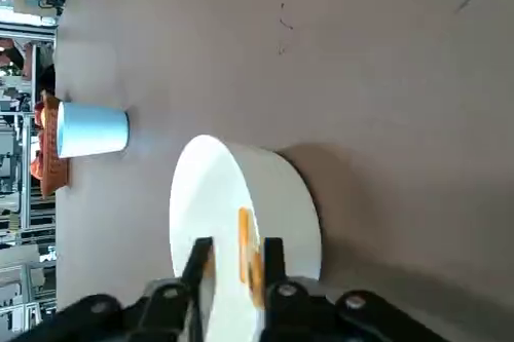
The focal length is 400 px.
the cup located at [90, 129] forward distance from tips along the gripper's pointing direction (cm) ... 36.2
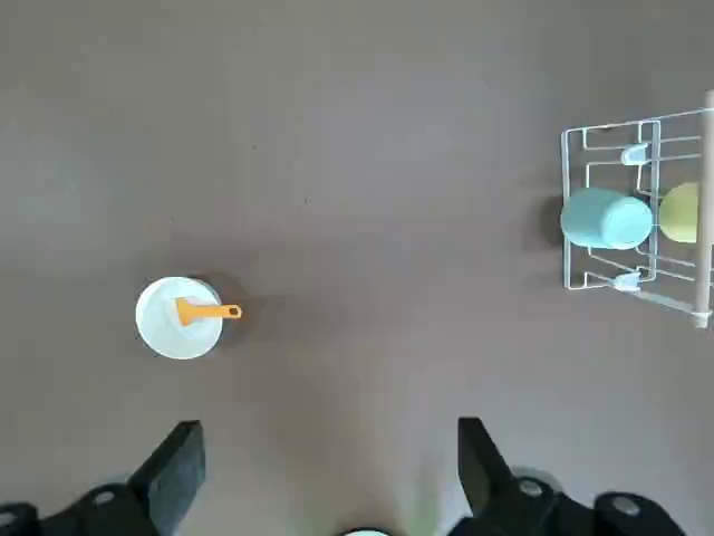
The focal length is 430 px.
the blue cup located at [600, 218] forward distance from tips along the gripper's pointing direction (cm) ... 34.2
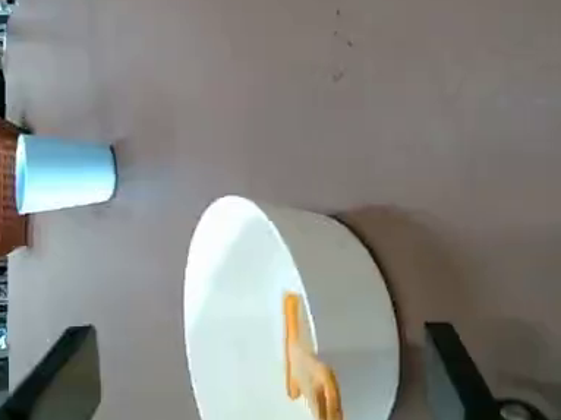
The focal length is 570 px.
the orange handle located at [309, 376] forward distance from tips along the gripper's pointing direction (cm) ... 3.1
